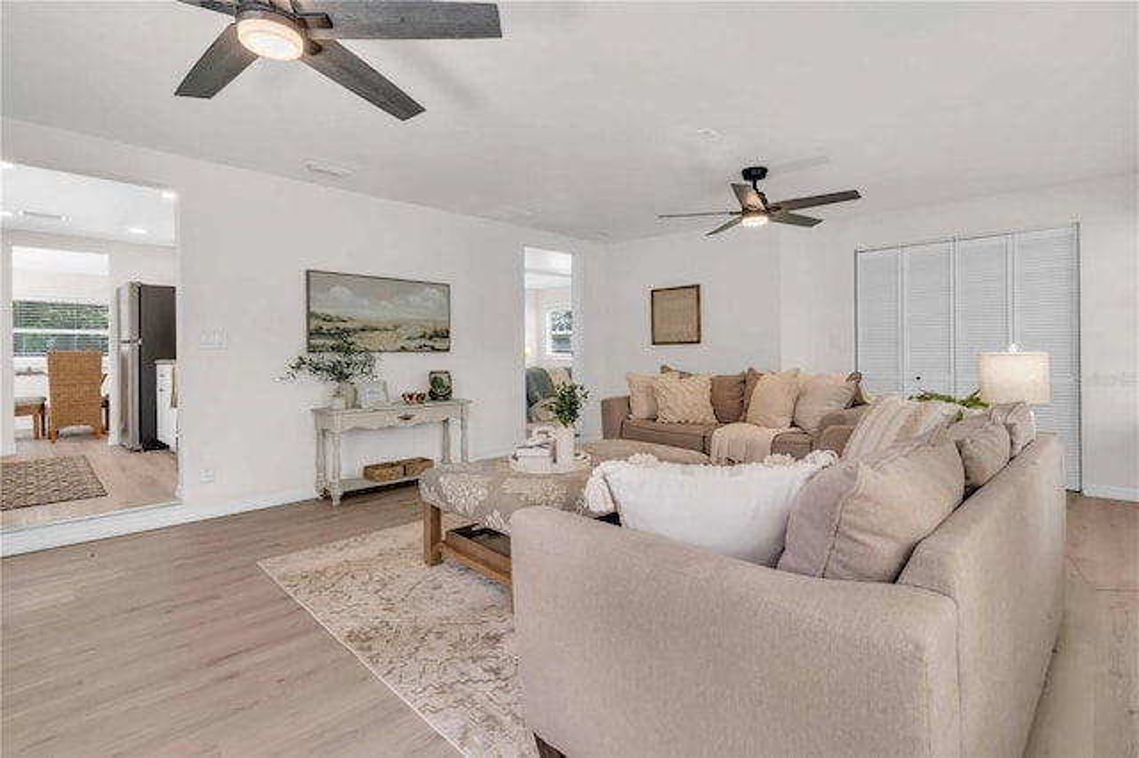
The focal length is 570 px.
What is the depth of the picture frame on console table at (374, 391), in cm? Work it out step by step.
Opposite edges: (355, 392), (388, 392)
True size ≈ 26.0 cm
Size in the image = 388 - 355 = 33 px
Distance = focal length * true size / size in the image = 570 * 26.0 / 33 = 449.1 cm
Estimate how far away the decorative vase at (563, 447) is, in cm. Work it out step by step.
Opposite edges: (563, 424), (563, 465)
True size ≈ 21.1 cm
Size in the image = 465 - 424 = 41 px
Distance = focal length * true size / size in the image = 570 * 21.1 / 41 = 293.3 cm
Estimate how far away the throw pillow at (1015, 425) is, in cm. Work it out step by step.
Opposite edges: (998, 404), (1019, 453)
True size ≈ 18.9 cm
Size in the image = sqrt((1019 - 998)^2 + (453 - 404)^2) = 53 px
Distance = focal length * true size / size in the image = 570 * 18.9 / 53 = 203.3 cm
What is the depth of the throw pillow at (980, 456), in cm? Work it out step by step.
Opposite edges: (962, 419), (983, 485)
True size ≈ 18.9 cm
Size in the image = sqrt((983 - 962)^2 + (485 - 419)^2) = 69 px
Distance = focal length * true size / size in the image = 570 * 18.9 / 69 = 156.1 cm
